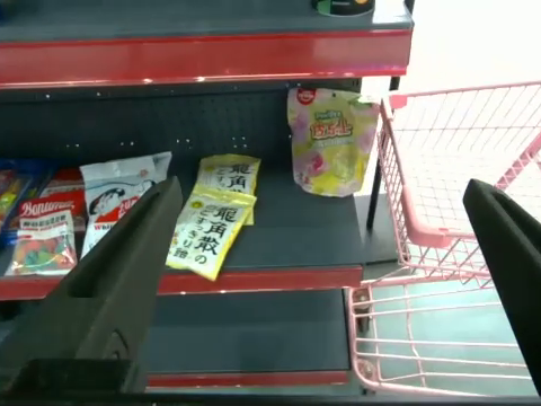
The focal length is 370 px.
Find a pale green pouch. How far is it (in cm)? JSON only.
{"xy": [328, 141], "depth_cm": 70.9}
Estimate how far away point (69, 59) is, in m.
0.35
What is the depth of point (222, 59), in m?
0.35
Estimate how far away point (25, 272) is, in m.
0.67
